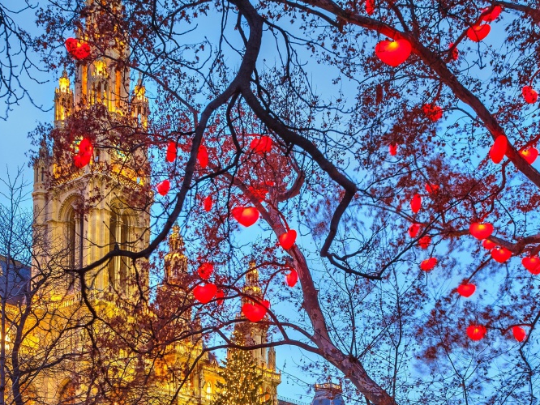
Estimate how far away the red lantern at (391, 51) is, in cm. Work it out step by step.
Edge pixels: (374, 50), (411, 50)
Real size ~ 36.2 cm
Size in pixels = 411 - 374 = 37 px
Focal length ~ 900 px
Depth = focal length * real size / size in pixels = 900 * 36.2 / 37 = 880.5 cm
